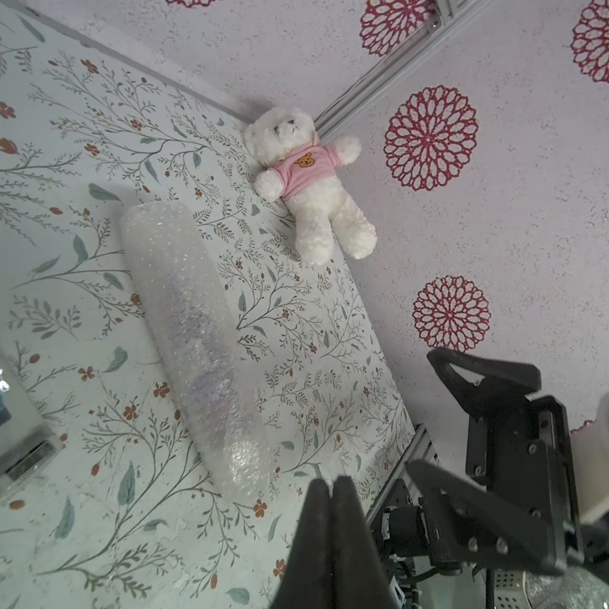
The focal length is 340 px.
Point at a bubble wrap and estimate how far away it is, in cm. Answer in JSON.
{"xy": [194, 338], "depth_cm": 33.2}
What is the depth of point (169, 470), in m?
0.314
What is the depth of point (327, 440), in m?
0.512
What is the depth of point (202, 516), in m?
0.324
